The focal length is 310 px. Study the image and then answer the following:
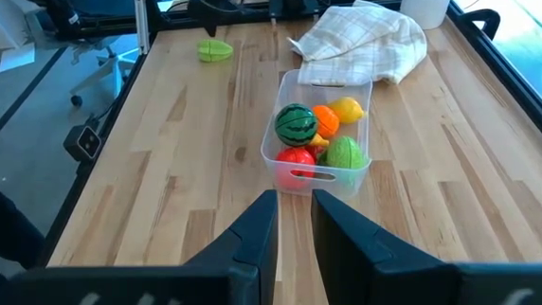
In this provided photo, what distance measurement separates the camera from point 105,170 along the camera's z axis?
500 millimetres

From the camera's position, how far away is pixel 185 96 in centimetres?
60.9

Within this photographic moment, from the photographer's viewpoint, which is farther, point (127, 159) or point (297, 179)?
point (127, 159)

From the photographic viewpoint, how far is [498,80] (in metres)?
0.55

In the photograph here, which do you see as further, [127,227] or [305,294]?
[127,227]

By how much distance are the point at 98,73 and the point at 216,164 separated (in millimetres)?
2029

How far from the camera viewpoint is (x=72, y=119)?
6.609ft

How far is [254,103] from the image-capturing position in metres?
0.57

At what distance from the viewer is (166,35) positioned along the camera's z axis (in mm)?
780

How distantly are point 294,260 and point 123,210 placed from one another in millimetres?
258

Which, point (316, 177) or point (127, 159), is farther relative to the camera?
point (127, 159)

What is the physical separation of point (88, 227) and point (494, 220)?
0.54 m

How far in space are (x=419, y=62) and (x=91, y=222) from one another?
25.24 inches

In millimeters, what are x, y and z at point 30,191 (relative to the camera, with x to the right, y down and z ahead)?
(-1313, 215, 1649)

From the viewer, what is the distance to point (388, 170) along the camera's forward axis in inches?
17.69

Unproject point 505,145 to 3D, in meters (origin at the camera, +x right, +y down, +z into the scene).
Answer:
(0.352, -0.011, 0.458)

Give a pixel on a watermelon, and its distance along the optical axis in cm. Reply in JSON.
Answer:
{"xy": [296, 123], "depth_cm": 40.9}

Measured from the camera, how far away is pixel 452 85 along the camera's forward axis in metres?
0.55
